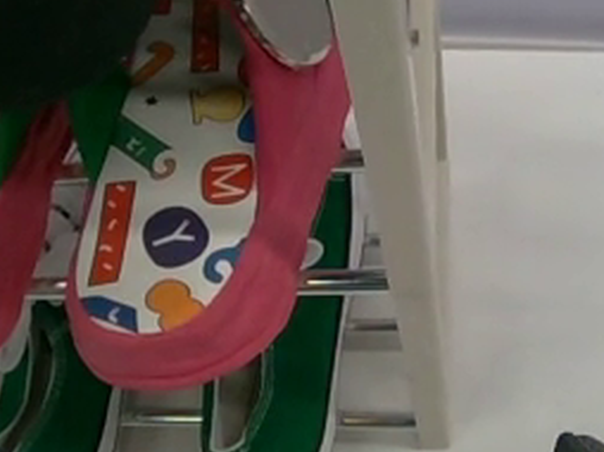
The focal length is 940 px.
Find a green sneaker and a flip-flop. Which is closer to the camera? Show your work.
Green sneaker: at (55, 415), depth ≈ 48.2 cm
Flip-flop: at (208, 148), depth ≈ 35.6 cm
Comparison: 35.6 < 48.2
Closer: flip-flop
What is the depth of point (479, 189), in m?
0.59
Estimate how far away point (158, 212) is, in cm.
34.5
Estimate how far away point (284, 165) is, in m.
0.35
